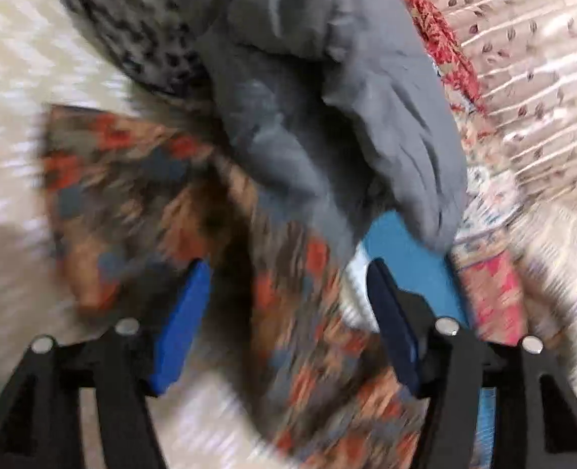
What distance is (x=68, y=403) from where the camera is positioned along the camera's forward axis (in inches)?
2.15

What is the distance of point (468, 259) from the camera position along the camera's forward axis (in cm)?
54.2

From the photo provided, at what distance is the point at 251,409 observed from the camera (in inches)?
9.05

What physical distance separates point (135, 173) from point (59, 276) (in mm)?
85

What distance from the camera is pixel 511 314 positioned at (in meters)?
0.505

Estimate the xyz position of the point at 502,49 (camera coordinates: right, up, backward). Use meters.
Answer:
(0.818, 0.663, -0.808)

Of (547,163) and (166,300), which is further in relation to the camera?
(547,163)

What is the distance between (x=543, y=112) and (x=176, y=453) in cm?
131.7

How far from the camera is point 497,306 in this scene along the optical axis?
514 millimetres

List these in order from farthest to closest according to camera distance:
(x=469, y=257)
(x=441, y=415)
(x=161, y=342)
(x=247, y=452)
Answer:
(x=469, y=257)
(x=247, y=452)
(x=161, y=342)
(x=441, y=415)

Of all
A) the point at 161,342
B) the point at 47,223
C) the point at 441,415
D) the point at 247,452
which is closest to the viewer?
the point at 441,415

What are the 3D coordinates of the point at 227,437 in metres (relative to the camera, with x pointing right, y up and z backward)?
(-0.048, -0.166, -0.210)

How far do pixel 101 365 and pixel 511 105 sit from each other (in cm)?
127.9

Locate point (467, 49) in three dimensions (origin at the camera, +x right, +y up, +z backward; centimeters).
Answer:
(69.9, 68.5, -89.3)

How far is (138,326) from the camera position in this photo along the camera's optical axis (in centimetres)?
7.8

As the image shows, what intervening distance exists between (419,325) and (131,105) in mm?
260

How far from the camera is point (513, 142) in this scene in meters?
0.892

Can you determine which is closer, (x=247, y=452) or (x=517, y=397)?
(x=517, y=397)

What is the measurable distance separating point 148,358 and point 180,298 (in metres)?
0.027

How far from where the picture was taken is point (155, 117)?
240 mm

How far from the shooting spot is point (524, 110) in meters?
0.833

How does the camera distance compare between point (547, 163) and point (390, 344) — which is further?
point (547, 163)

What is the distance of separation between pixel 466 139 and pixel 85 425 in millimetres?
693
